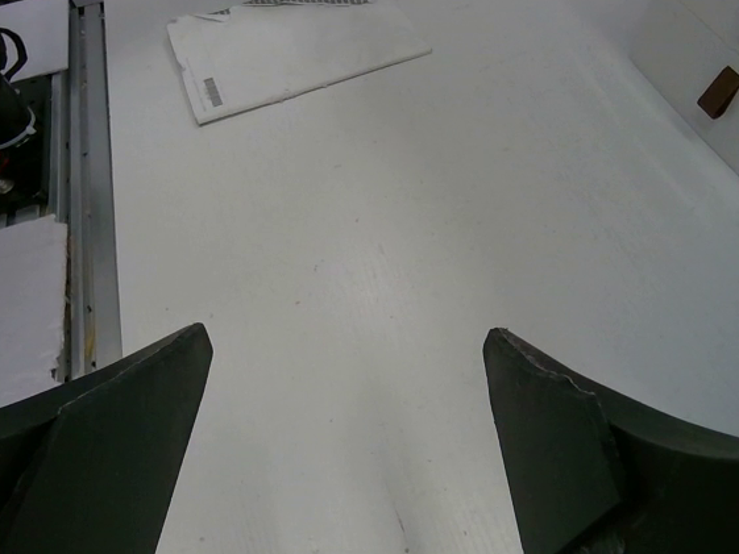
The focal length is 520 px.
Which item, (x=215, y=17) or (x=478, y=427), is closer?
(x=478, y=427)

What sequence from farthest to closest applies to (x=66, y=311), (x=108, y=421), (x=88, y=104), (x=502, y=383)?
(x=88, y=104) → (x=66, y=311) → (x=502, y=383) → (x=108, y=421)

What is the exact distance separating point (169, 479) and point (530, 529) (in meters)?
0.083

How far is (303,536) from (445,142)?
345 millimetres

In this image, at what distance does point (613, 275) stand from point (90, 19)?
2.330 feet

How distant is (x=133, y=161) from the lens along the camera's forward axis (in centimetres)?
49.6

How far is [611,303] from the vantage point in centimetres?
37.1

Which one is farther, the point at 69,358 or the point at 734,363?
the point at 69,358

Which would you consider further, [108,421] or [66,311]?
[66,311]

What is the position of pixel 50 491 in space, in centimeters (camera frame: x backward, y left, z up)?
(-7.6, 4.8, -3.2)

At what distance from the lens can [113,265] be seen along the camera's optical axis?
0.431 meters

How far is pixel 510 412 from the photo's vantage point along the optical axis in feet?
0.415

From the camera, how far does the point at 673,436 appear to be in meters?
0.074

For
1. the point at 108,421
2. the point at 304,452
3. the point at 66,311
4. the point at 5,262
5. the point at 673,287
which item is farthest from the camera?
the point at 5,262

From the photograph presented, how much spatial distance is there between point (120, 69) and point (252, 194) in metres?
0.274

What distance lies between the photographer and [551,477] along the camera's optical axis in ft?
0.322

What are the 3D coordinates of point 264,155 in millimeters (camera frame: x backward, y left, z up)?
(-484, 99, 113)

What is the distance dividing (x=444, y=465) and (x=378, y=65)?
16.14 inches

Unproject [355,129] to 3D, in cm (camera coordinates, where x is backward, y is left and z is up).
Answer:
(-49.4, 1.4, 14.1)

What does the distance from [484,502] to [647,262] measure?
0.719ft

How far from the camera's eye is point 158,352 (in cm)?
11.8

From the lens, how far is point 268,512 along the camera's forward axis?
309 millimetres

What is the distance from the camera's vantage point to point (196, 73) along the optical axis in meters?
0.562
